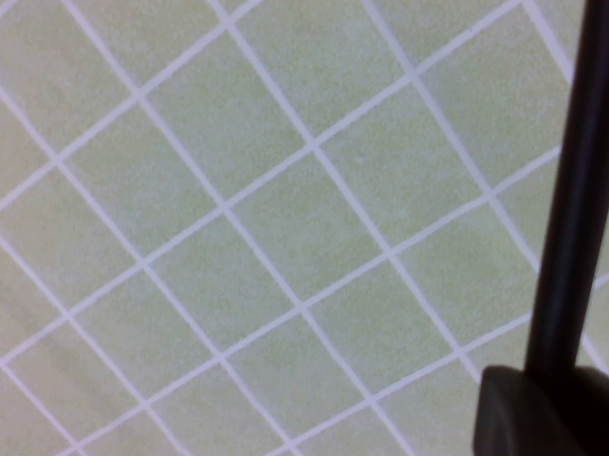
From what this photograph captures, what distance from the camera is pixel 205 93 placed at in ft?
0.659

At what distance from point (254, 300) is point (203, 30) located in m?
0.095

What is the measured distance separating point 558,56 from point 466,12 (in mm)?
32

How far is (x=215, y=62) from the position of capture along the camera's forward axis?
198 millimetres

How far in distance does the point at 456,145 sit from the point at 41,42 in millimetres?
139

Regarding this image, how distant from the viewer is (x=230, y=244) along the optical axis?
218 millimetres

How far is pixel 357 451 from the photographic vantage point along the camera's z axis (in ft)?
0.812

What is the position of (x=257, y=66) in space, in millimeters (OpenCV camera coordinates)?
(-15, -52, 197)

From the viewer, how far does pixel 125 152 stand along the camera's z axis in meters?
0.209

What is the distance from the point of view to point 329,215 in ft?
0.698

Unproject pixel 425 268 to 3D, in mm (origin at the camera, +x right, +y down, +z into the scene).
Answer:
(43, 14, 217)

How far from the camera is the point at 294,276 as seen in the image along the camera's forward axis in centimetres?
22.2

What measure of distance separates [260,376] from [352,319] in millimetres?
44

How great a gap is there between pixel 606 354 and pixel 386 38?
13.7cm

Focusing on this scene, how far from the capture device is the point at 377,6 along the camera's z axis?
18.9cm

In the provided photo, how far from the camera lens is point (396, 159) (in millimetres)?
204

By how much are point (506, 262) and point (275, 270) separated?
81 millimetres

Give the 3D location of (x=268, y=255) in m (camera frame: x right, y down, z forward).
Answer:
(-0.013, 0.010, 0.219)
